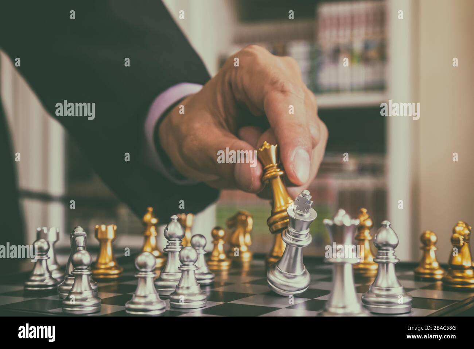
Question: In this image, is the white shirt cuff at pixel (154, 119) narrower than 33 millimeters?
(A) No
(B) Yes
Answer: A

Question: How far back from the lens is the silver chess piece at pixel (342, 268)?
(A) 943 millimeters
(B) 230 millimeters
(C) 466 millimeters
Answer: C

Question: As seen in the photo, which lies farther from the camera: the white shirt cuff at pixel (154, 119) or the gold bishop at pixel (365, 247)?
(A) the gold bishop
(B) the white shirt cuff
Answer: B

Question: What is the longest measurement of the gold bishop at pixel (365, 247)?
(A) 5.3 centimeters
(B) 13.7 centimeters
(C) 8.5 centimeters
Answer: A

